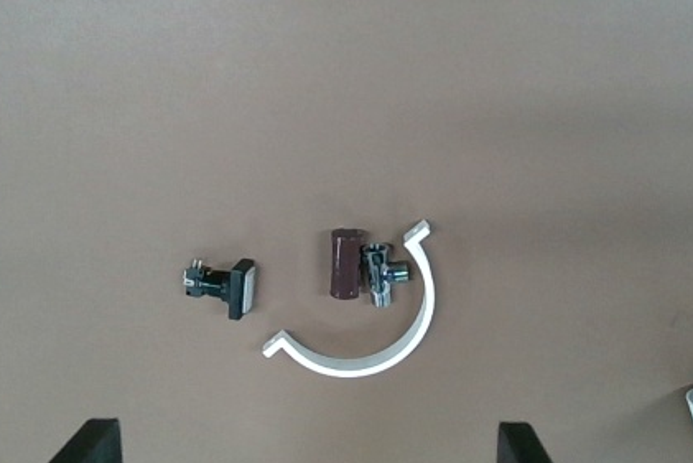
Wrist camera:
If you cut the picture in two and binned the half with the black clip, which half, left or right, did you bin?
Left
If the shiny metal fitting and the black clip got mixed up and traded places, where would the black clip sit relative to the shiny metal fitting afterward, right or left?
Right
